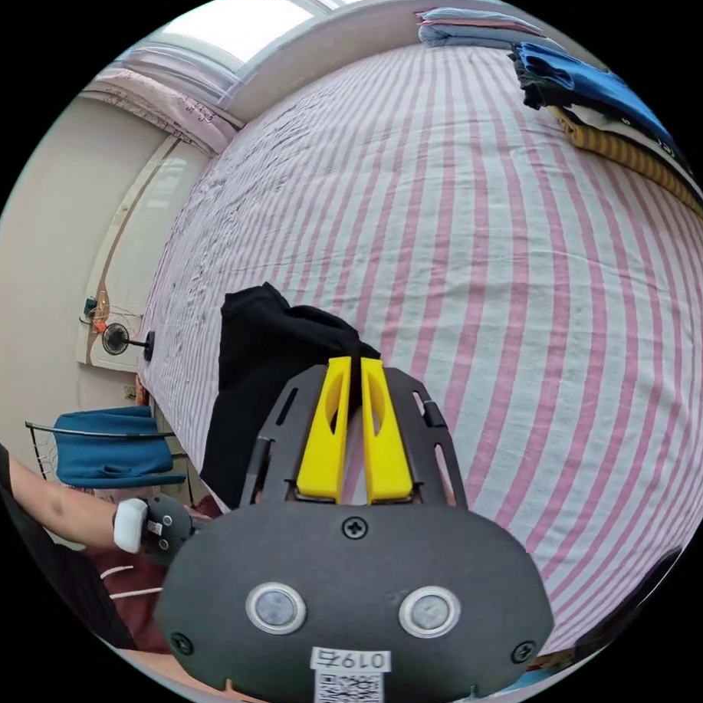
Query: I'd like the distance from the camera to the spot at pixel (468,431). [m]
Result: 0.157 m
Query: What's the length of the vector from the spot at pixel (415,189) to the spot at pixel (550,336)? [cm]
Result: 22.7 cm
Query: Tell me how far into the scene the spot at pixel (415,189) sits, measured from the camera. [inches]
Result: 8.7 in
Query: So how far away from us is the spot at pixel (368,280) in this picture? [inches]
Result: 9.4 in
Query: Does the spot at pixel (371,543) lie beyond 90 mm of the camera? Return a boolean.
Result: False
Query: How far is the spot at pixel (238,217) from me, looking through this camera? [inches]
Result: 21.0 in
